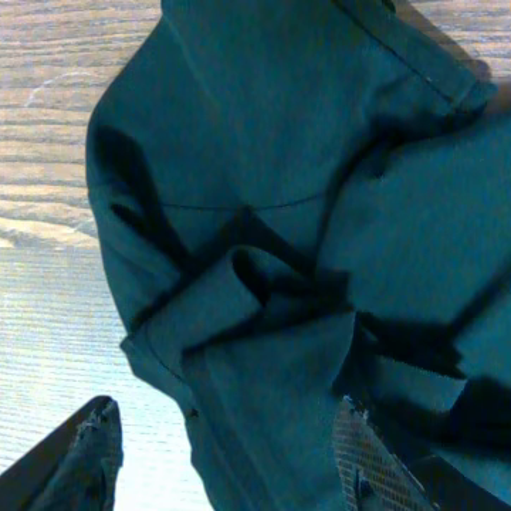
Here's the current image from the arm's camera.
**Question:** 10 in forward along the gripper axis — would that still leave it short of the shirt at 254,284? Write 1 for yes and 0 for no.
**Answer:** 0

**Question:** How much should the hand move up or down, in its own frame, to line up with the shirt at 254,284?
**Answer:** Move 1.6 in down.

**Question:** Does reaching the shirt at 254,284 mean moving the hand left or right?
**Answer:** Right, I think.

